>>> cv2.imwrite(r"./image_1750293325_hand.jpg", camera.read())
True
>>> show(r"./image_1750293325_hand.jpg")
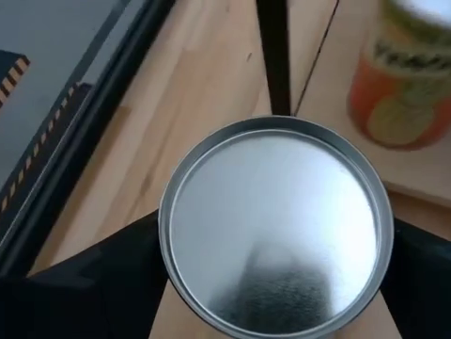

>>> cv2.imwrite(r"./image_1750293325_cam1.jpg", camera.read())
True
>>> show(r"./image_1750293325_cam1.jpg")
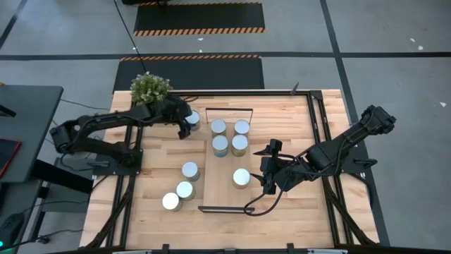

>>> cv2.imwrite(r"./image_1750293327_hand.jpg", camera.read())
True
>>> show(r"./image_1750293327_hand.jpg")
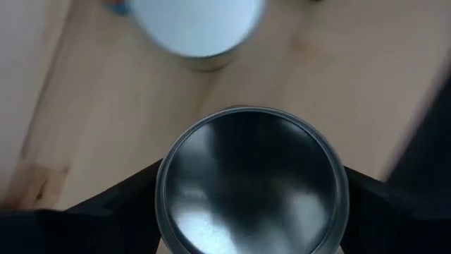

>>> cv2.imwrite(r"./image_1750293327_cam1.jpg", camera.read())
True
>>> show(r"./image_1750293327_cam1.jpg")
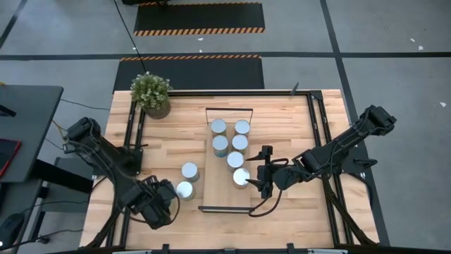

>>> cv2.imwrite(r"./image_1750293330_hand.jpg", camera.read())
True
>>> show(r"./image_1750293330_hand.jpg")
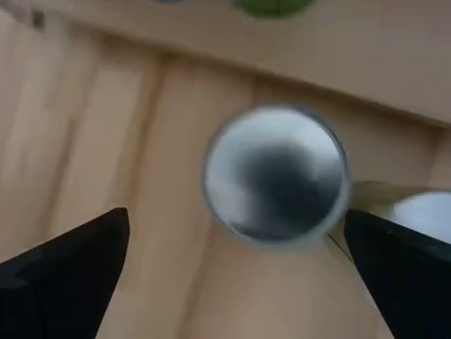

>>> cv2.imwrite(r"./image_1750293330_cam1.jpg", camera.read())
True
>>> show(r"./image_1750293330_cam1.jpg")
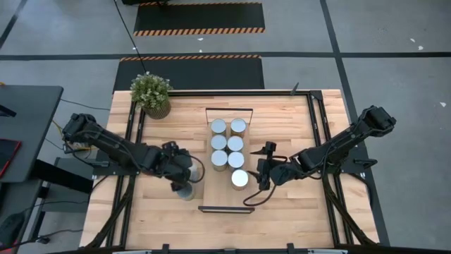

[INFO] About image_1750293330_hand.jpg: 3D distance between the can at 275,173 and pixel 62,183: 20.0 cm
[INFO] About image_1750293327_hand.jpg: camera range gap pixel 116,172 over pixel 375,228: 15.0 cm
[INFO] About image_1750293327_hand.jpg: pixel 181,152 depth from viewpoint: 8.3 cm
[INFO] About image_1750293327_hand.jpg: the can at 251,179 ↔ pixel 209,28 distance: 7.7 cm
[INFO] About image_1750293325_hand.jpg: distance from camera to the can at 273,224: 9.0 cm
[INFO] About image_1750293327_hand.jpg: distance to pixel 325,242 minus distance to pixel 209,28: -4.0 cm
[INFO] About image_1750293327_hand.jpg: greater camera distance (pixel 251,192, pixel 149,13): pixel 149,13
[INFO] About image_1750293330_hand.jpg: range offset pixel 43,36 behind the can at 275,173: 11.8 cm
